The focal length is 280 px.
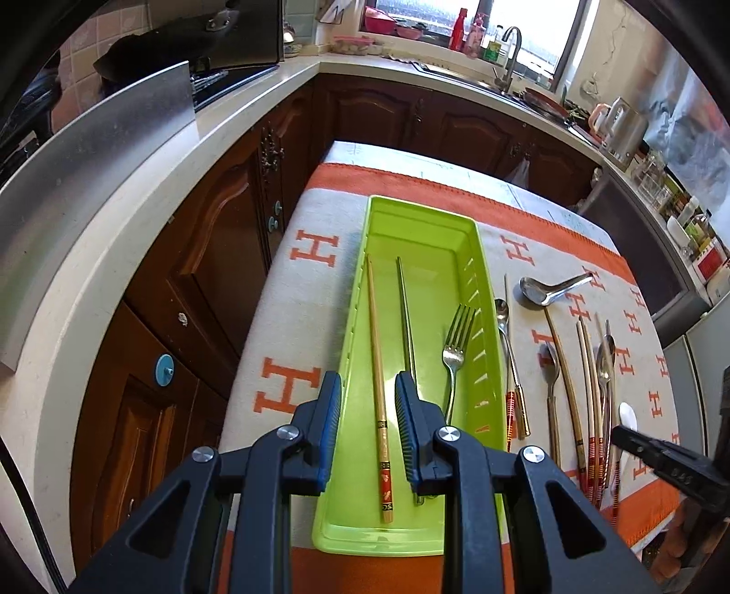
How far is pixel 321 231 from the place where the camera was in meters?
0.299

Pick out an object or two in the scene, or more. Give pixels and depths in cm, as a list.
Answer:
- fork (456, 352): 23.5 cm
- wooden chopstick (375, 375): 21.6 cm
- green tray (485, 293): 23.1 cm
- metal chopstick (405, 311): 25.3 cm

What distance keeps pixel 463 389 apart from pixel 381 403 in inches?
2.86

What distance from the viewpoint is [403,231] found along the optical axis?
0.981ft

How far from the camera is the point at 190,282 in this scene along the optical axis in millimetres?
309

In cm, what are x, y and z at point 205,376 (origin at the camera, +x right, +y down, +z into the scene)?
(-23.8, 9.9, 36.5)

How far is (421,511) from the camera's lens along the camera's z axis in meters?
0.164

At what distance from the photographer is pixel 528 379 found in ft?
0.775

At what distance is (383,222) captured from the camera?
293 mm

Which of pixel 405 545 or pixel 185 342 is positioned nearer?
pixel 405 545

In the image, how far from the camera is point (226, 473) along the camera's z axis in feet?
0.211

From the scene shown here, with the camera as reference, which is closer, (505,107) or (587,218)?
(505,107)

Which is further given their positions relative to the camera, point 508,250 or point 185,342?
point 508,250

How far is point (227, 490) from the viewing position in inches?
2.48

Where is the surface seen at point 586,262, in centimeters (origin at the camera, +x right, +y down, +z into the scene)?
(38.8, -8.3, 37.0)

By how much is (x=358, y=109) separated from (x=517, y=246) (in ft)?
2.288

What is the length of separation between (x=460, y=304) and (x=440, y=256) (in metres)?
0.067

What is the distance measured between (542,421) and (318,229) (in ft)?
1.011
